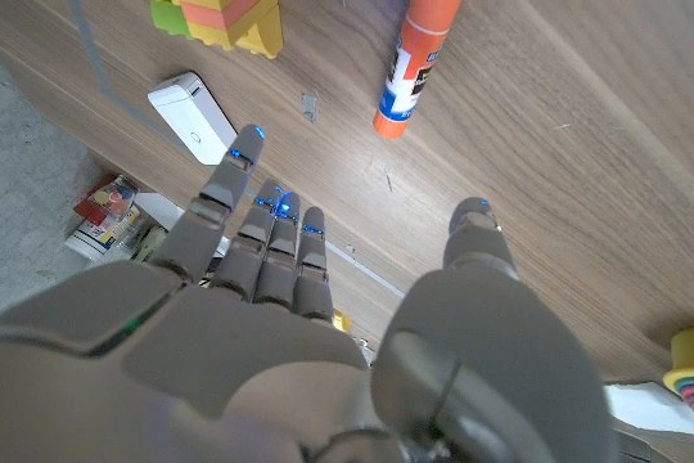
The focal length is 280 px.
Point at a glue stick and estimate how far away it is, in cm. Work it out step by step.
Location: (411, 58)
Opposite edges: (395, 57), (429, 72)
Apparent size = sqrt((429 - 395)^2 + (72 - 57)^2) = 37 px
Actual size ≈ 2.4 cm
Depth = focal length * actual size / apparent size = 280 * 2.4 / 37 = 18.2 cm
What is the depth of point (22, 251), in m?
0.779
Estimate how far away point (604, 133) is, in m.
0.187
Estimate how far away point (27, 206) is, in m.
0.708
